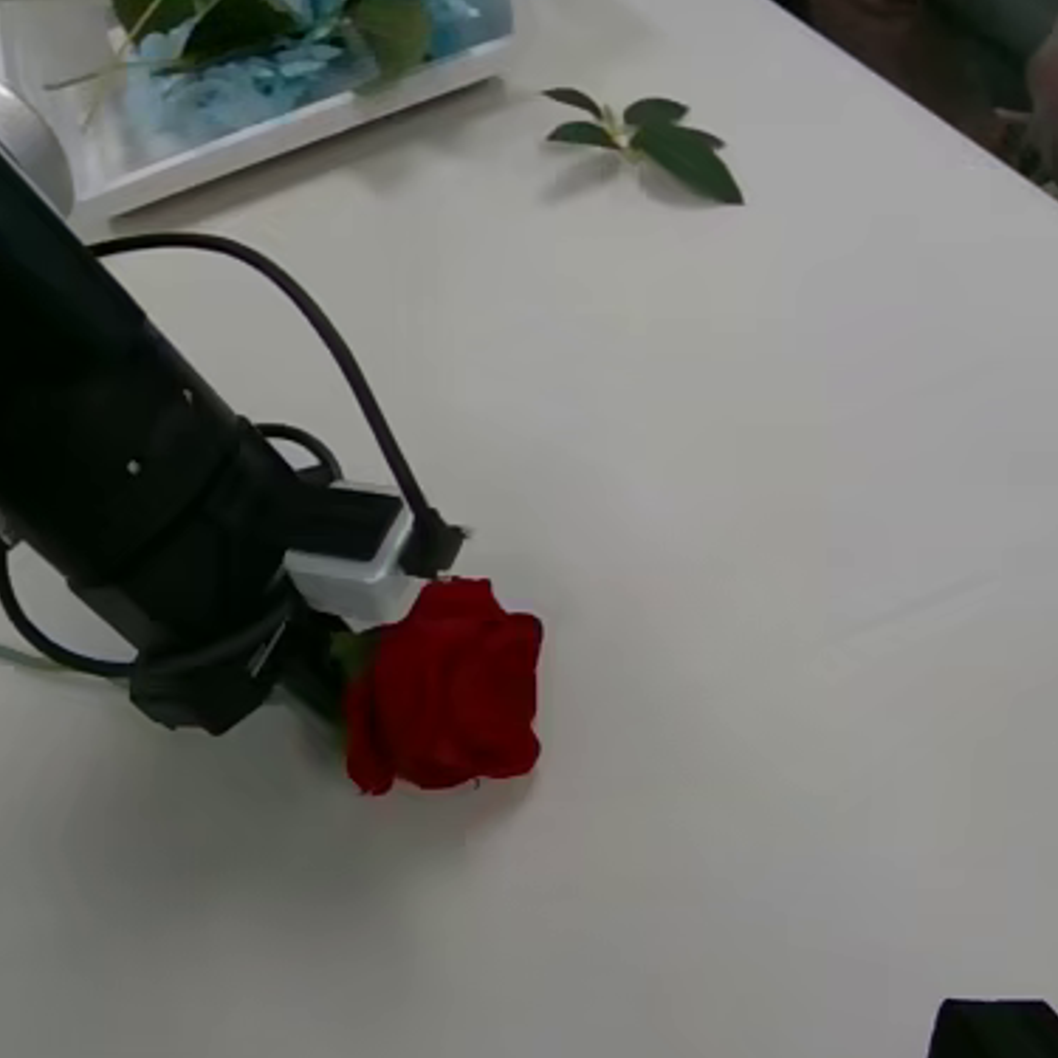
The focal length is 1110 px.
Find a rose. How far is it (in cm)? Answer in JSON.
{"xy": [461, 689], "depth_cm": 41.2}
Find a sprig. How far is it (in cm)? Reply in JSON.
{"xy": [658, 131], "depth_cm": 71.2}
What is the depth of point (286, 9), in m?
0.783
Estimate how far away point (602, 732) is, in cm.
44.6
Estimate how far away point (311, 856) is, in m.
0.437
